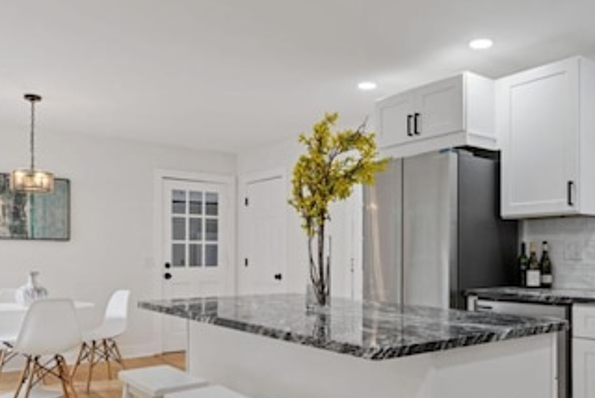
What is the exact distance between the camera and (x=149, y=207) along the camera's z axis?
21.7ft

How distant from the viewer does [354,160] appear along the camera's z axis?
2.55 m

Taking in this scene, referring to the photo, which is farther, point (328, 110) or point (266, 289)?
point (266, 289)

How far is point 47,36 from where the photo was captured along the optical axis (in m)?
3.59

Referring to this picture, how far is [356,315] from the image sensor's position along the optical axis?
2185 millimetres

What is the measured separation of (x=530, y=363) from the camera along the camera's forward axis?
1785mm

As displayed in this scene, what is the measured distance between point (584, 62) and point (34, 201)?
16.5 feet

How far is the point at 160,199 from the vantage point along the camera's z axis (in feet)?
21.9

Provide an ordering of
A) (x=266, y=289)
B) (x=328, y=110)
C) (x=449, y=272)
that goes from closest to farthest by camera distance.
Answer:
(x=449, y=272)
(x=328, y=110)
(x=266, y=289)

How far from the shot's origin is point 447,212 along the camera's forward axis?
3496mm

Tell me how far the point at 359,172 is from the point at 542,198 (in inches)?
61.3

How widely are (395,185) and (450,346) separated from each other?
2.50 metres

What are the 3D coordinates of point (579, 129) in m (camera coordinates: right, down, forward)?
(1.64, -0.40, 3.25)

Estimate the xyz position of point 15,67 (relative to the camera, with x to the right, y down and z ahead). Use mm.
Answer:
(-1845, -848, 4163)

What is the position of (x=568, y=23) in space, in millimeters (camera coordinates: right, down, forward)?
(1483, -954, 3111)

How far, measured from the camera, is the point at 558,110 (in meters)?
3.37

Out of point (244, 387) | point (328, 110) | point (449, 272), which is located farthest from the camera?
point (328, 110)

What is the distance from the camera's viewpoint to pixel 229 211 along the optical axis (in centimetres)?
722

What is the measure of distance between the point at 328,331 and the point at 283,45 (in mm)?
2352

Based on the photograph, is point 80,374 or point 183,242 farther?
point 183,242

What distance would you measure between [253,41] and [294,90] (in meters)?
1.02

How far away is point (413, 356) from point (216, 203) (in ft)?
18.9

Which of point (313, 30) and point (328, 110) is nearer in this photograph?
point (313, 30)
